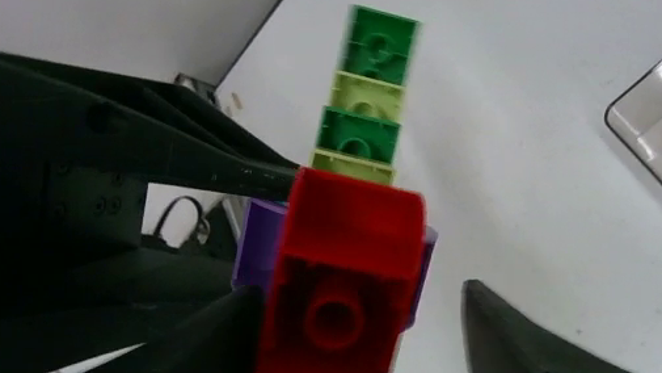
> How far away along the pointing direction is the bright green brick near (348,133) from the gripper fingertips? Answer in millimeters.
Approx. 37 mm.
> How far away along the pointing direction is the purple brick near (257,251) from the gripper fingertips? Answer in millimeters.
Approx. 25 mm.
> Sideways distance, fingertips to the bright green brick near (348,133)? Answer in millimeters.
4 mm left.
